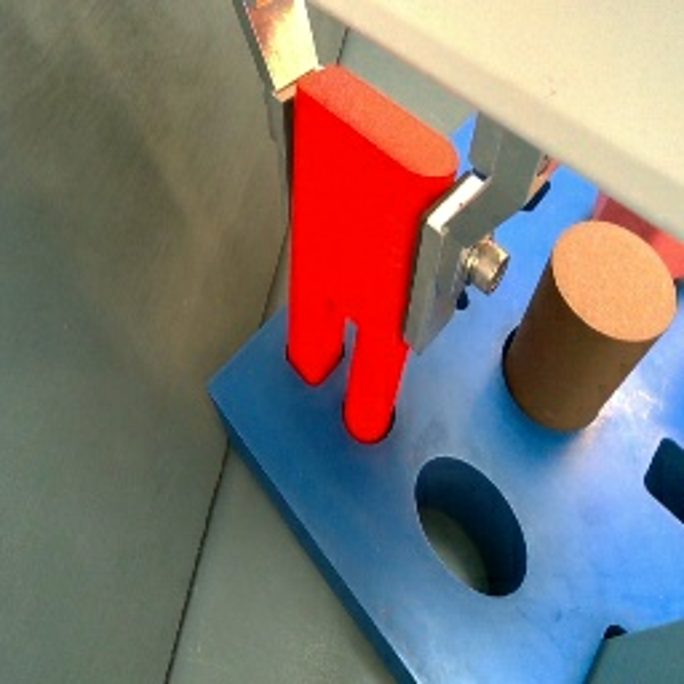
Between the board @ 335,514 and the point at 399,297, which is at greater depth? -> the board @ 335,514
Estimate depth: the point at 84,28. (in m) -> 0.204 m
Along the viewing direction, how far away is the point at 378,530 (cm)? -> 15.7 cm
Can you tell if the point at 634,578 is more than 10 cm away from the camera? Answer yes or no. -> yes
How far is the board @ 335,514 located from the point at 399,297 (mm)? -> 70 mm
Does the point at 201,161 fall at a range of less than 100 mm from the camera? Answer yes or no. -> no
